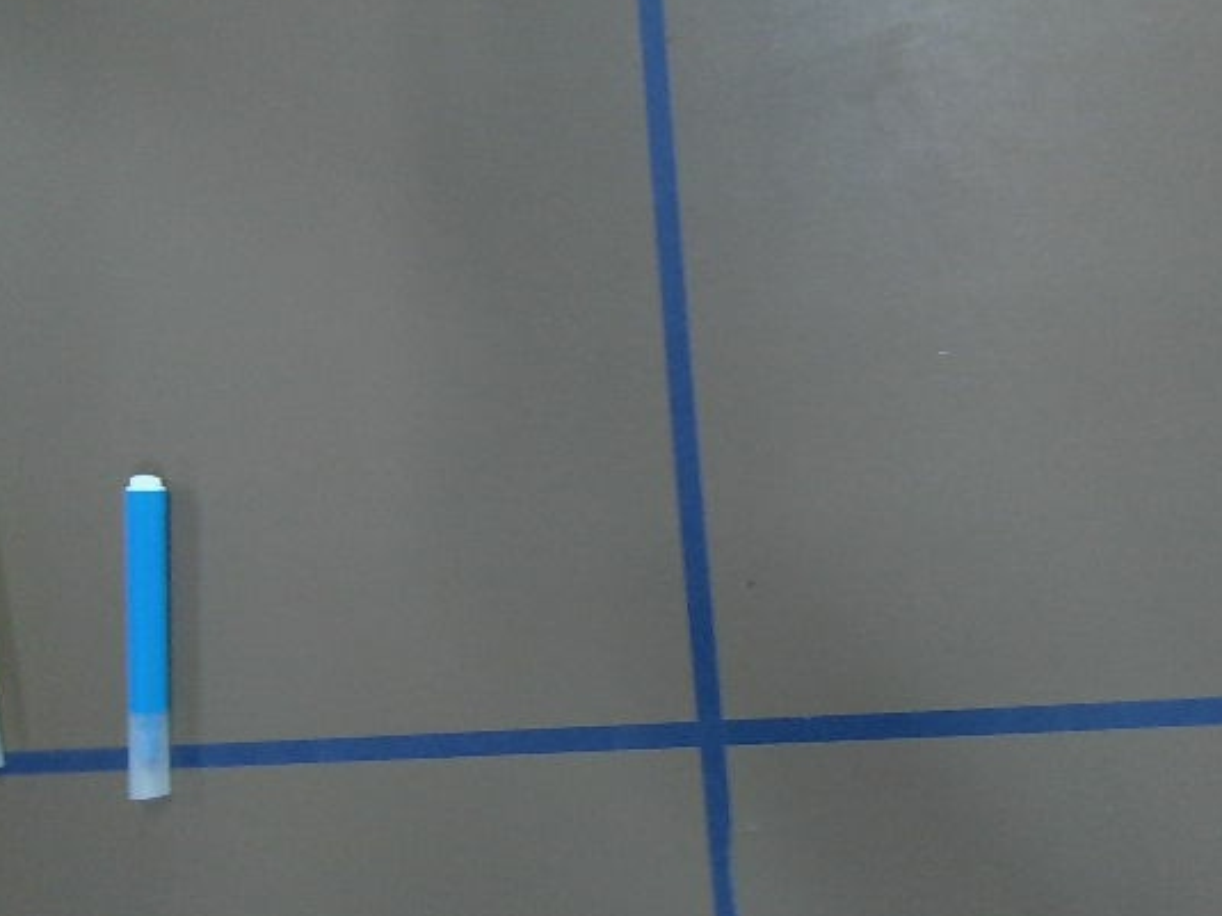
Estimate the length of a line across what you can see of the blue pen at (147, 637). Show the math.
Real size: about 13.4 cm
Opposite edges: (146, 476), (149, 798)
Size in pixels = sqrt((149 - 146)^2 + (798 - 476)^2) = 322 px
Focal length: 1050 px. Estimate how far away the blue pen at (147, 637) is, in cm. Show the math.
Distance from the camera = focal length * real size / size in pixels = 1050 * 13.4 / 322 = 43.7 cm
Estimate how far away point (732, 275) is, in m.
0.40
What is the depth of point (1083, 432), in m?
0.38
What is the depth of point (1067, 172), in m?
0.38
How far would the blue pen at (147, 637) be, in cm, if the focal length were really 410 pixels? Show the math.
Distance from the camera = focal length * real size / size in pixels = 410 * 13.4 / 322 = 17.1 cm
